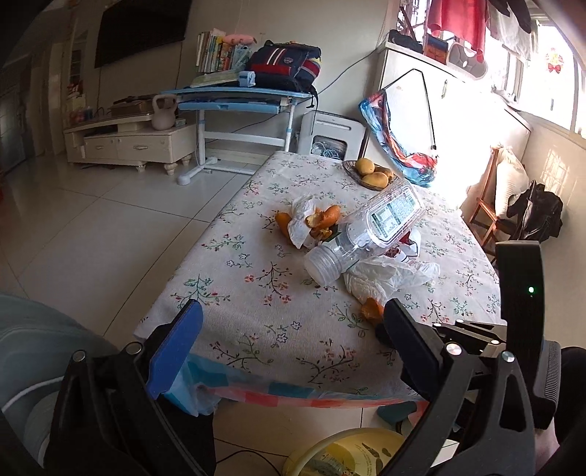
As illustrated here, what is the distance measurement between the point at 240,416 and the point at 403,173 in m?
1.318

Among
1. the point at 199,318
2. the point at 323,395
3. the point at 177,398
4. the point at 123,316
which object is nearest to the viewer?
the point at 199,318

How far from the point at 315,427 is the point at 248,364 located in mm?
424

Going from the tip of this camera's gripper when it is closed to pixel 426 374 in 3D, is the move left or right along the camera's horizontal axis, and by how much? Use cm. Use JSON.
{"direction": "right", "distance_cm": 4.9}

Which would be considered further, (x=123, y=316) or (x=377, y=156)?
(x=377, y=156)

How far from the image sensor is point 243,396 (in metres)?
0.290

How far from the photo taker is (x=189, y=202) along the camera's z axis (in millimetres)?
1100

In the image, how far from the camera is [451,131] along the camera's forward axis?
0.955 meters

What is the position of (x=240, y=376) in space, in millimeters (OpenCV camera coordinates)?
(-61, 165, 228)

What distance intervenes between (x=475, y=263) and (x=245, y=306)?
1.271 ft

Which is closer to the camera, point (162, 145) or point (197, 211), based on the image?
point (197, 211)

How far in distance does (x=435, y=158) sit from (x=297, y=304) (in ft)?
4.217

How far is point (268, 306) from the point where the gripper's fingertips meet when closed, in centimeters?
8.1

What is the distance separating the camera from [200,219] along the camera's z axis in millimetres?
1007

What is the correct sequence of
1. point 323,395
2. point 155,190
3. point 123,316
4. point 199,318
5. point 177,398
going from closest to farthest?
1. point 199,318
2. point 177,398
3. point 323,395
4. point 123,316
5. point 155,190

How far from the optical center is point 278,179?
422 millimetres

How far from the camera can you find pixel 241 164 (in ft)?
4.960

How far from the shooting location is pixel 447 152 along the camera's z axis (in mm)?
1038

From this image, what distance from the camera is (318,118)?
3.644 ft

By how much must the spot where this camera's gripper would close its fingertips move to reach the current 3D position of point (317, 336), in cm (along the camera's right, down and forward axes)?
(2.3, 5.1, 5.2)

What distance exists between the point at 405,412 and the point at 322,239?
0.454 m

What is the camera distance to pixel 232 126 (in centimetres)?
138.2

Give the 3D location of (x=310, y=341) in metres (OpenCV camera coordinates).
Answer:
(0.016, 0.088, 0.179)

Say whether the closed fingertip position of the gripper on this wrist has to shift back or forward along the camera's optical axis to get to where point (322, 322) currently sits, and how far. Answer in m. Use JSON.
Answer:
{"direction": "forward", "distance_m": 0.066}

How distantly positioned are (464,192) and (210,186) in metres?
1.639

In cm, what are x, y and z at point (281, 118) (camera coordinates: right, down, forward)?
(-6.4, -76.0, 130.0)

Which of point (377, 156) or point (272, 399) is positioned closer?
point (272, 399)
